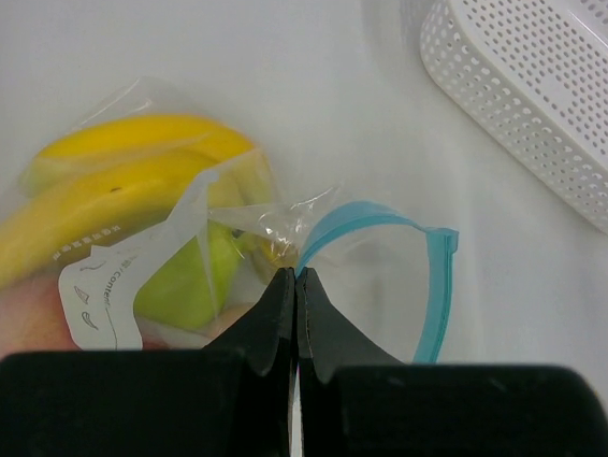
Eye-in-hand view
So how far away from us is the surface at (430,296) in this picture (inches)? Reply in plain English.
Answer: Looking through the camera, the surface at (430,296) is about 14.0 inches away.
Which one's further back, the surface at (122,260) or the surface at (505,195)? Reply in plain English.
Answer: In terms of distance to the camera, between the surface at (122,260) and the surface at (505,195) the larger belongs to the surface at (505,195).
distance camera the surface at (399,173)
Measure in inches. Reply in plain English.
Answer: The range from the camera to the surface at (399,173) is 14.5 inches.
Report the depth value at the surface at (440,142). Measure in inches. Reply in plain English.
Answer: The surface at (440,142) lies at roughly 15.2 inches from the camera.
